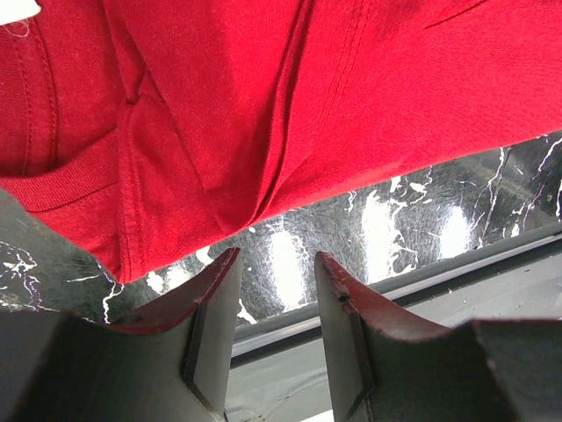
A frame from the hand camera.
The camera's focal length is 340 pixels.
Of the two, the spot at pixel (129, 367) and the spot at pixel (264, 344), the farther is the spot at pixel (264, 344).
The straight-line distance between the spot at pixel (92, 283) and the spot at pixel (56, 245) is 3 centimetres.
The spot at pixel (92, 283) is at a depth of 19 centimetres.
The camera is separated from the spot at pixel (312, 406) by 33 centimetres.
